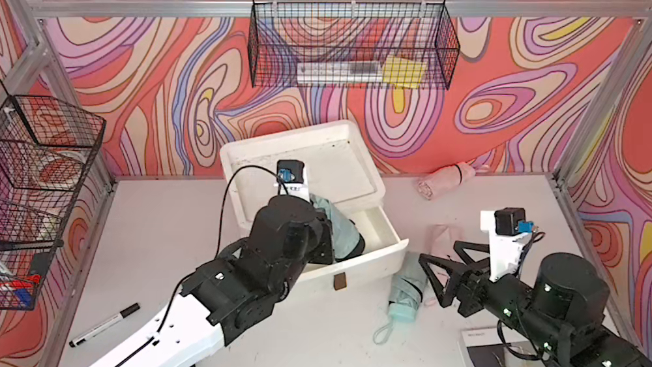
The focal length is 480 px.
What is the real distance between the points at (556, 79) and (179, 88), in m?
0.842
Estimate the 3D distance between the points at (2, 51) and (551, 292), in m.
0.970
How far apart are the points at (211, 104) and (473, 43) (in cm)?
58.7
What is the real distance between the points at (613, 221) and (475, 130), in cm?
36.5
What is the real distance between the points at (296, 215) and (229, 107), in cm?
66.7
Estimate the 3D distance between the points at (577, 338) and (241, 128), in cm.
86.0
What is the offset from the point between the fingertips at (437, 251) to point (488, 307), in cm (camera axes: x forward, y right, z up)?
-8.5, 4.5, -6.8
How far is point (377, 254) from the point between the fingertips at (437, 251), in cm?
13.0
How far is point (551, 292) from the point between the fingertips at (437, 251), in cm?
20.3
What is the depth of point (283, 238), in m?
0.523
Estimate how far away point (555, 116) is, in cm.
113.7
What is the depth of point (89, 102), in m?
1.089
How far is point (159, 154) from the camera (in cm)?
121.3
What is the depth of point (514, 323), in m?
0.604
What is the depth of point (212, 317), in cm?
48.9
